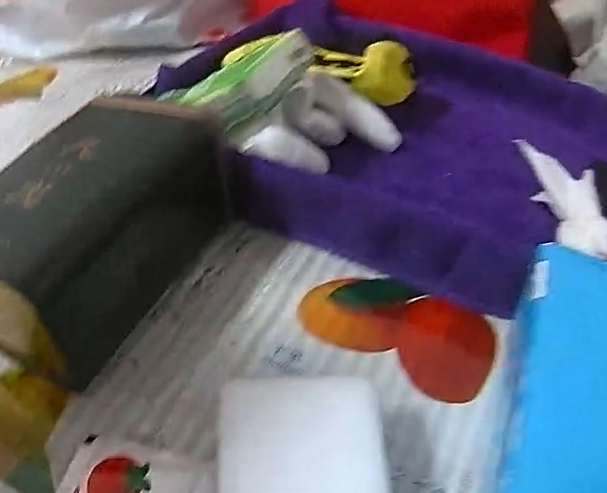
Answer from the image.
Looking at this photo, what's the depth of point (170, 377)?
About 21.0cm.

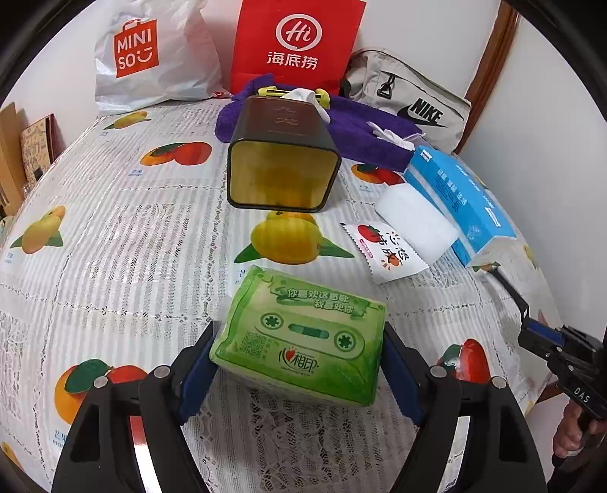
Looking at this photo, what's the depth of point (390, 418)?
About 11.0cm.

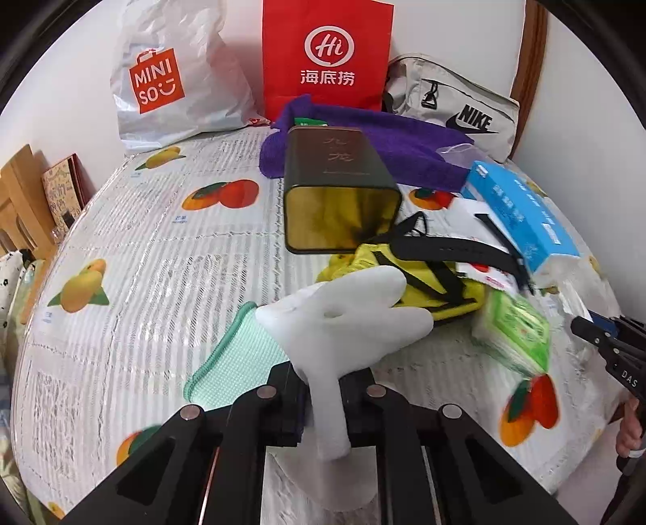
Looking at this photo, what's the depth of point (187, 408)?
About 6.6cm.

